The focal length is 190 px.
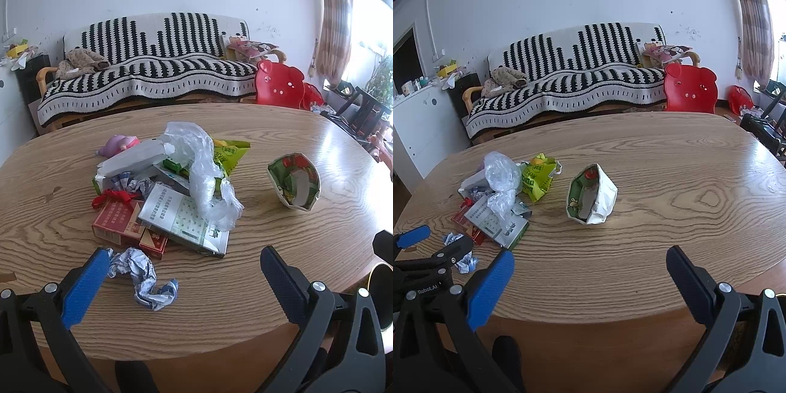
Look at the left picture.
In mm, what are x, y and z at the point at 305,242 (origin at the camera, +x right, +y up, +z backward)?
(148, -62, -214)

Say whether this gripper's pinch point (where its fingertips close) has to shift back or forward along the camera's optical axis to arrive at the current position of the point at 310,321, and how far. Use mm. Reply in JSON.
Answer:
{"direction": "back", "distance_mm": 84}

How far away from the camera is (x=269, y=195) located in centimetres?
26.8

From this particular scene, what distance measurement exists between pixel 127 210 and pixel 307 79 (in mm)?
2686

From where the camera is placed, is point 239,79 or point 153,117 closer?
point 153,117

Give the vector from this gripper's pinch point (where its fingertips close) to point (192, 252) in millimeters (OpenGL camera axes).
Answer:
(6, -29, -73)

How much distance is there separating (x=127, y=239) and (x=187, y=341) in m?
0.125

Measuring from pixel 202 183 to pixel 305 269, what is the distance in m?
0.167

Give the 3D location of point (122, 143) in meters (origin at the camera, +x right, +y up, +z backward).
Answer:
(-0.121, 0.088, -0.281)

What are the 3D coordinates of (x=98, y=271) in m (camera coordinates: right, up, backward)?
(-0.054, -0.043, -0.088)

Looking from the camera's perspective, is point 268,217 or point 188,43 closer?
point 268,217

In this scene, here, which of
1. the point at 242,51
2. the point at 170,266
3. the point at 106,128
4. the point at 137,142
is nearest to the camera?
the point at 170,266

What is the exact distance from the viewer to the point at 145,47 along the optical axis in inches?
41.79

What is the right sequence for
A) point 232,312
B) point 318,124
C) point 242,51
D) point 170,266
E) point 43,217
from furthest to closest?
point 242,51, point 318,124, point 43,217, point 170,266, point 232,312

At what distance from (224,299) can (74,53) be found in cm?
165.0

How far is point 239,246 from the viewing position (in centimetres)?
21.1

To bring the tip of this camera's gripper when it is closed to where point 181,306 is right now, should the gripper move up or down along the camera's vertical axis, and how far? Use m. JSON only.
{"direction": "down", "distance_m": 0.076}

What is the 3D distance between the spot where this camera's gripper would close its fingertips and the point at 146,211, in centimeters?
7.1

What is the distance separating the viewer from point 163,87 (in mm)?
899

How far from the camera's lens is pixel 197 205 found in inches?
8.10

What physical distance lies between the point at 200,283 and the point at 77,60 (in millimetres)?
1559

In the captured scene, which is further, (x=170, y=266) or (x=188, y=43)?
(x=188, y=43)

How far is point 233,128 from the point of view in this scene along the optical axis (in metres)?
0.401

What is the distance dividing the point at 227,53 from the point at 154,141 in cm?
151.4

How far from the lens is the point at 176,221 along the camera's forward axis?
7.63 inches

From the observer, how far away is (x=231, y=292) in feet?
0.573

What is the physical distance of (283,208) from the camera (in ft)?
0.825
